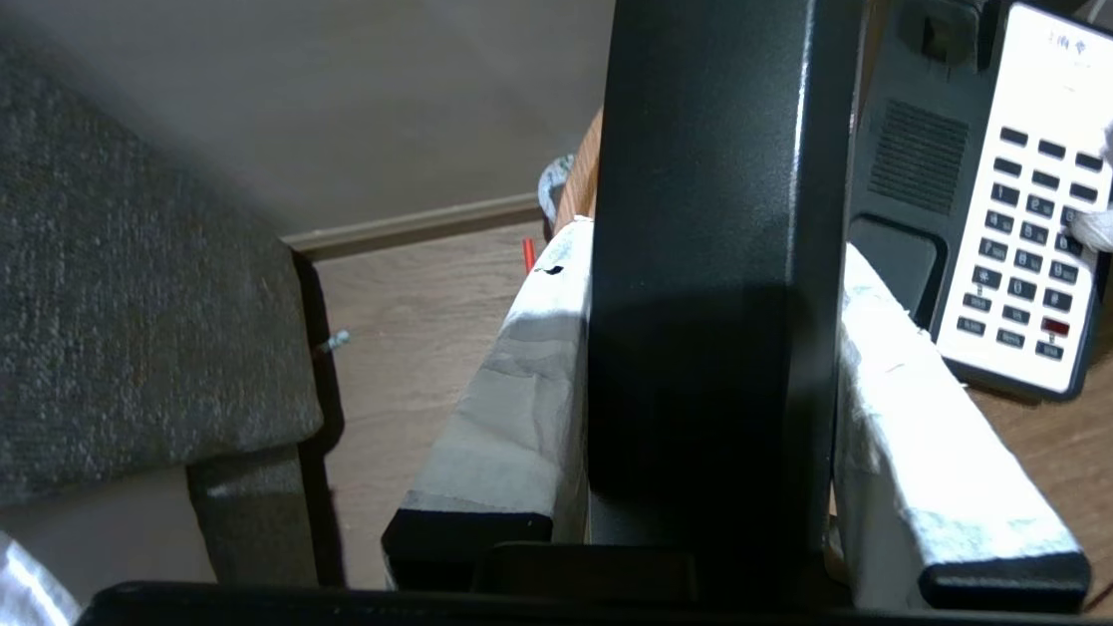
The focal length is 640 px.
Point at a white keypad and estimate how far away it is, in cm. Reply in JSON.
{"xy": [1016, 320], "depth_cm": 33.2}
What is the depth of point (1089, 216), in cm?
31.6
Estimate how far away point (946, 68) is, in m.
0.341
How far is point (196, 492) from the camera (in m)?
0.522
